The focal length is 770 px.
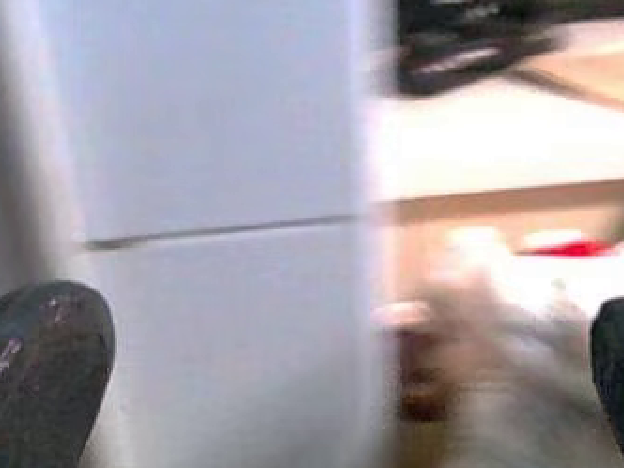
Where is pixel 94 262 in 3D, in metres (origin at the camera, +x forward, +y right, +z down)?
(0.306, -0.088, 0.011)

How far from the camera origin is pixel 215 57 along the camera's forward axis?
0.280 m

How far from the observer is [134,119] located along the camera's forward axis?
28.5 cm

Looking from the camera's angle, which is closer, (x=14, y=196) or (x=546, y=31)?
(x=14, y=196)

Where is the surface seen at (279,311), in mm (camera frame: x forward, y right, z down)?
(333, -15, 34)

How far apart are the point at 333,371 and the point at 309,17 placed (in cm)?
15.9

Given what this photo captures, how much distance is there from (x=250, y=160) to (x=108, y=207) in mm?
59

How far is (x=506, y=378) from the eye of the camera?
320 millimetres

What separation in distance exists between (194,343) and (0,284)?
8.5 centimetres

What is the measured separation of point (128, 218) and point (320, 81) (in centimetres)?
9.2

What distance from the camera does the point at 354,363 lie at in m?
0.353

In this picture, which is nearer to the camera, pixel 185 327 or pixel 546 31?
pixel 185 327

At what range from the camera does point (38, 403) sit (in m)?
0.076

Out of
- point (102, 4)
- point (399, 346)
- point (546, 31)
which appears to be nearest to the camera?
point (102, 4)

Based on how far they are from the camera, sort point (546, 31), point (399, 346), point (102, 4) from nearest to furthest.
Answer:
1. point (102, 4)
2. point (399, 346)
3. point (546, 31)

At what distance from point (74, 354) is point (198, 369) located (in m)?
0.257

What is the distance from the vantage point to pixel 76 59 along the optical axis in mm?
272

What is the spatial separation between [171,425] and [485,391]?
14.2cm

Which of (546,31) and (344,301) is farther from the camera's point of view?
(546,31)

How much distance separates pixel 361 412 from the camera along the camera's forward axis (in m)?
0.366

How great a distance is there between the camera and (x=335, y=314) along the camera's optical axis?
33.9 centimetres

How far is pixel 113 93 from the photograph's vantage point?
0.915ft

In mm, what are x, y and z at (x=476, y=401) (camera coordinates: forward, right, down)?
(323, 69, 70)
